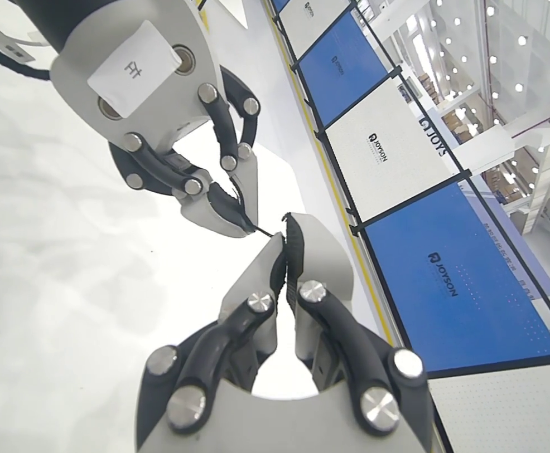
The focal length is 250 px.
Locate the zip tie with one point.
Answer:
[265, 231]

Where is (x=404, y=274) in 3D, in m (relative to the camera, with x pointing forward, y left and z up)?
(1.709, -0.958, -0.358)

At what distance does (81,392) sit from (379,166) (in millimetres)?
2357

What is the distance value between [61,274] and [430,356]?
182.9 centimetres

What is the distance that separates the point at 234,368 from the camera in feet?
0.239

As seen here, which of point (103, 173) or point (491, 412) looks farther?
point (491, 412)

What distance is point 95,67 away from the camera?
0.123 meters

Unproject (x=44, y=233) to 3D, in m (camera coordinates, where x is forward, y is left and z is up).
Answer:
(0.264, 0.217, -0.008)

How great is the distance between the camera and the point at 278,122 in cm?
214.9

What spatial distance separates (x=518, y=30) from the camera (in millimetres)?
2893

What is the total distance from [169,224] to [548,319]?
1.769 m

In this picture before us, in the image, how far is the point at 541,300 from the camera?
1.142 metres

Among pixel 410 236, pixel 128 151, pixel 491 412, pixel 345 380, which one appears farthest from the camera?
pixel 410 236

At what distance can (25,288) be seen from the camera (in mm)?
238

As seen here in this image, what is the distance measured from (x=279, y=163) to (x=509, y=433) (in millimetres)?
1690

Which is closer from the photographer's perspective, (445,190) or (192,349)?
(192,349)

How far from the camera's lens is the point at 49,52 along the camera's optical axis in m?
0.348

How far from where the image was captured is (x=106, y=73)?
124 millimetres
